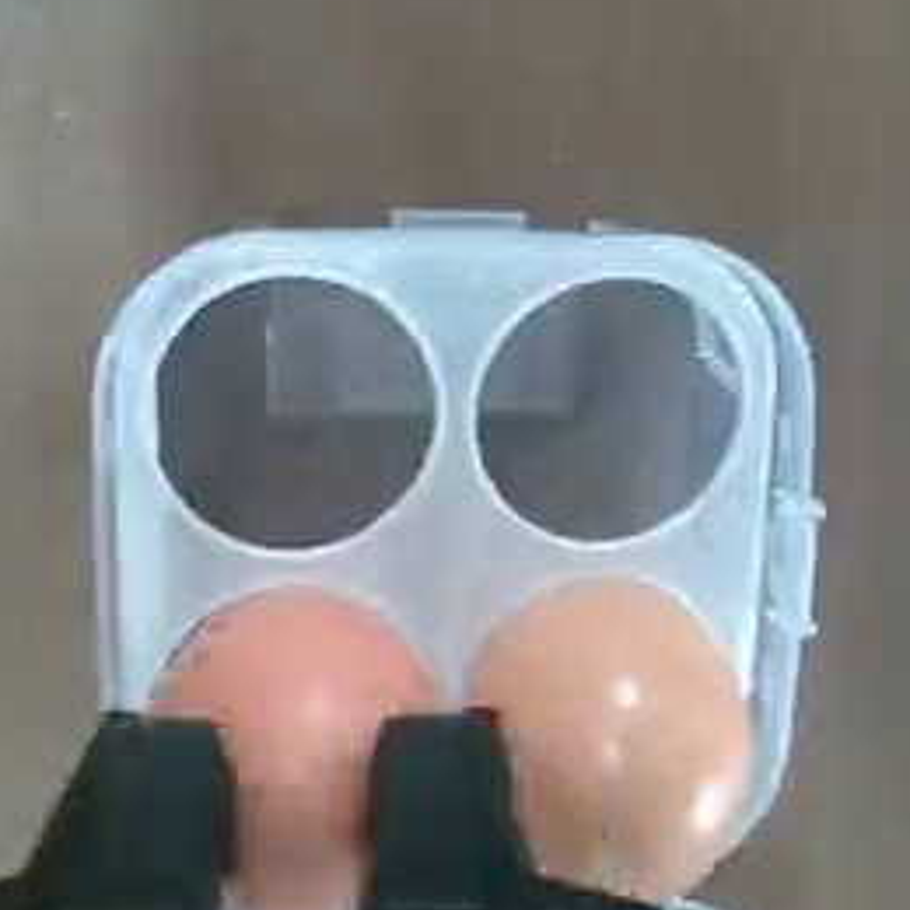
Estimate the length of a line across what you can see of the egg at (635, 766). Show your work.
Actual size ≈ 4.5 cm
Edge pixels: (563, 584), (684, 890)
Size in pixels = √((684 − 563)² + (890 − 584)²) = 329 px
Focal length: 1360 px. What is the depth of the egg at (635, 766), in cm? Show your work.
Depth = focal length × actual size / size in pixels = 1360 × 4.5 / 329 = 18.6 cm
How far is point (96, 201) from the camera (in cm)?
21.5
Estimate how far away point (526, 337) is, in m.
0.225
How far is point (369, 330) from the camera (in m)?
0.221
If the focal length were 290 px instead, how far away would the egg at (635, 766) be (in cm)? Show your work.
Depth = focal length × actual size / size in pixels = 290 × 4.5 / 329 = 4.0 cm
